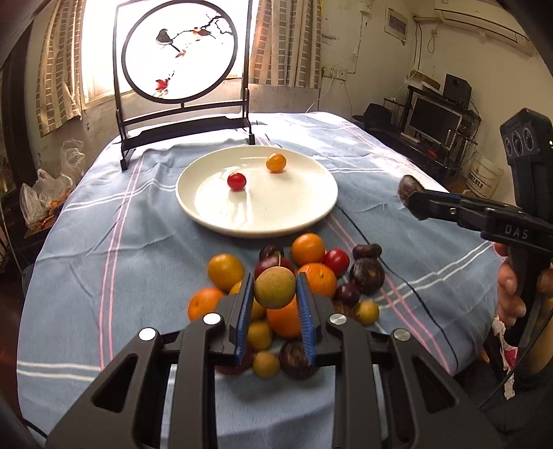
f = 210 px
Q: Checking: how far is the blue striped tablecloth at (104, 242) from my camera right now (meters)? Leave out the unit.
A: 0.243
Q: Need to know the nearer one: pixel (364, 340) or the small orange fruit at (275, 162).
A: pixel (364, 340)
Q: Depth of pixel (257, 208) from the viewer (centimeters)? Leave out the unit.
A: 31.6
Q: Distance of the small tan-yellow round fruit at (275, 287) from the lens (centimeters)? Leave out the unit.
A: 11.0
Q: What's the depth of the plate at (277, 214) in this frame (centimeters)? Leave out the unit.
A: 30.8
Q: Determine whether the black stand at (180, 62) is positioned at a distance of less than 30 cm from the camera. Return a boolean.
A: false
